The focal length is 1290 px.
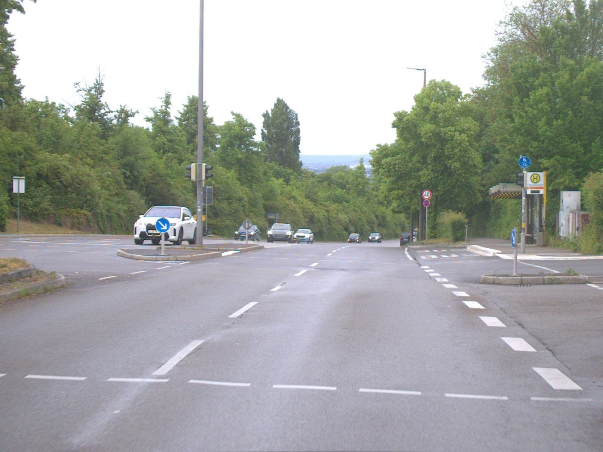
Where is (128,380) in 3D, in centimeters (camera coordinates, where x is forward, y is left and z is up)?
(1147, 153, -136)

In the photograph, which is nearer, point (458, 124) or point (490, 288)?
point (490, 288)

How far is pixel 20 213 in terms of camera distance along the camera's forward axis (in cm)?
6334

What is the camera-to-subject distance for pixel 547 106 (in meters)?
54.5

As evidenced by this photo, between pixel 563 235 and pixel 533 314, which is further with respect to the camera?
pixel 563 235

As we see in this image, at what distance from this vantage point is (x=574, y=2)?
61.9m

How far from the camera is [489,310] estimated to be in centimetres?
2060

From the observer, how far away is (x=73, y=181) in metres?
75.1

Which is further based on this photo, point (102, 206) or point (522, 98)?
point (102, 206)

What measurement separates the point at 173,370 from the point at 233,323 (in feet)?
15.8

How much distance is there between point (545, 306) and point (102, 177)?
188 ft

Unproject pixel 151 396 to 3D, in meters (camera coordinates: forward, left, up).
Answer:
(10.62, 1.23, -1.39)

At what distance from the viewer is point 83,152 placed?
7901cm

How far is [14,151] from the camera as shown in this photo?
70335 millimetres

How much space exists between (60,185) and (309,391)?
64.9 meters

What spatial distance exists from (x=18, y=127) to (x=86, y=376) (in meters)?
65.5

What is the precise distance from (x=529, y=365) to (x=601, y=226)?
32446 millimetres

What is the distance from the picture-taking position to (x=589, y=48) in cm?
5726

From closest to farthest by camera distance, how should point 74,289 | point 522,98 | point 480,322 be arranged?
1. point 480,322
2. point 74,289
3. point 522,98

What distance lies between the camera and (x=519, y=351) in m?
15.0

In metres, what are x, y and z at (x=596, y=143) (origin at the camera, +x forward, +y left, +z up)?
(54.48, -12.48, 3.46)

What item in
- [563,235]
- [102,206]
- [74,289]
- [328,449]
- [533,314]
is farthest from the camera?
[102,206]

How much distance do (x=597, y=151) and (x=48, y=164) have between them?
1306 inches
